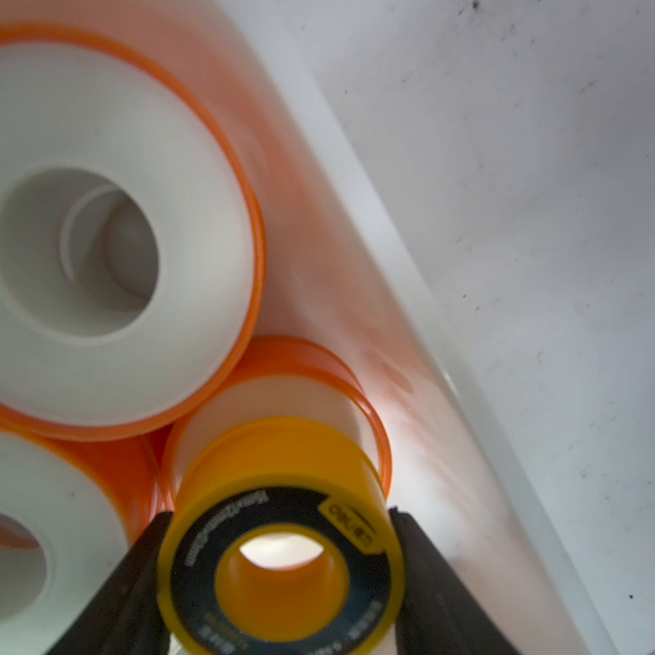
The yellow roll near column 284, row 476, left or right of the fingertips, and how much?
I'd say 0.2 centimeters to the left.
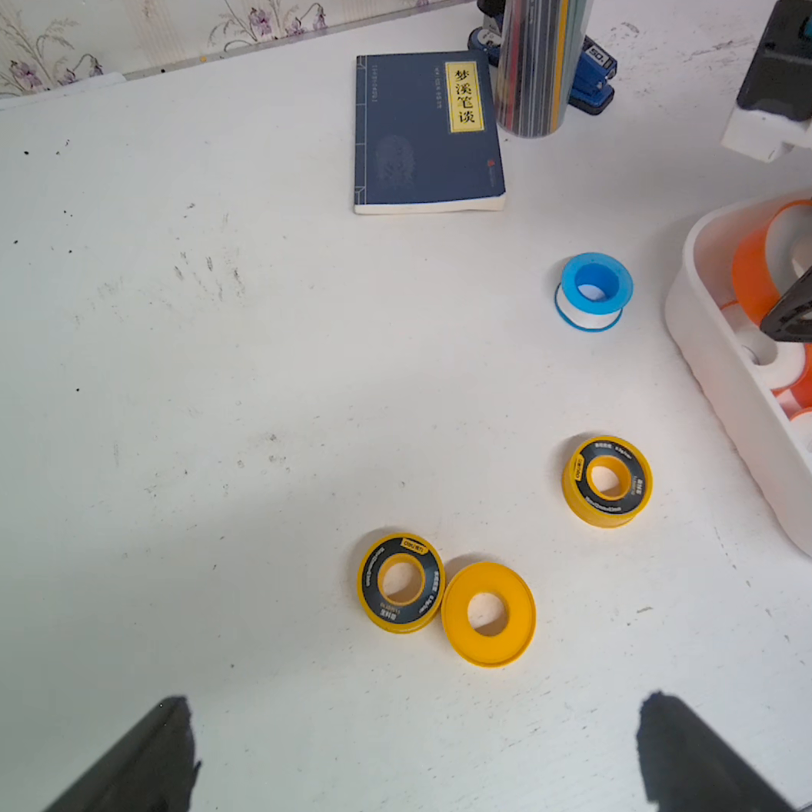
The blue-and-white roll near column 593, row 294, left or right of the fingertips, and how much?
I'd say 12.6 centimeters to the right.
